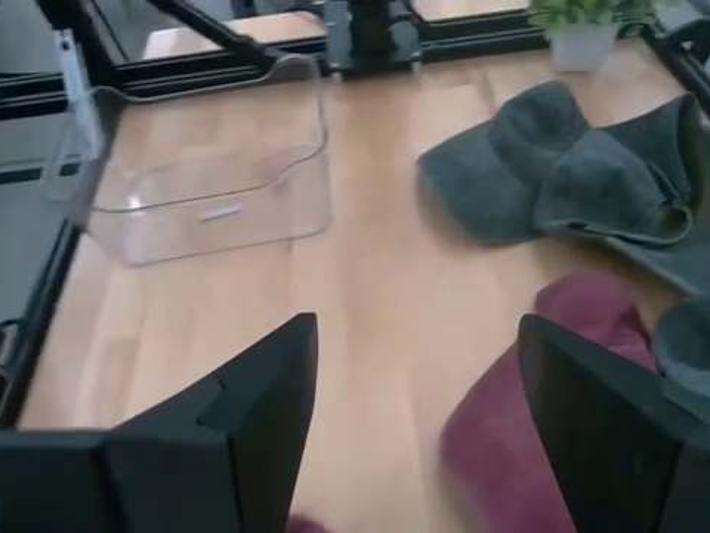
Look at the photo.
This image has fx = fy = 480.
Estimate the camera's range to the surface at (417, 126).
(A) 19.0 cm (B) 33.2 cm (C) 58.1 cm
(C) 58.1 cm
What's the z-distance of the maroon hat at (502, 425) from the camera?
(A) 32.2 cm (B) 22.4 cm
(A) 32.2 cm
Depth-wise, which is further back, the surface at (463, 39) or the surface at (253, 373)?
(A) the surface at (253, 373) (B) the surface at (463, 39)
(B) the surface at (463, 39)
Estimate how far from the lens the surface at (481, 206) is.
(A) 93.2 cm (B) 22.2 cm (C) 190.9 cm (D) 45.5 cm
(D) 45.5 cm
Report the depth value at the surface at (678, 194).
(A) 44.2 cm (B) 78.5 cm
(A) 44.2 cm
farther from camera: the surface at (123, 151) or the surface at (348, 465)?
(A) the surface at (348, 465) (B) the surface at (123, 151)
(B) the surface at (123, 151)
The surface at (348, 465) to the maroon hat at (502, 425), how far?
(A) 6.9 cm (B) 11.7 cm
(B) 11.7 cm
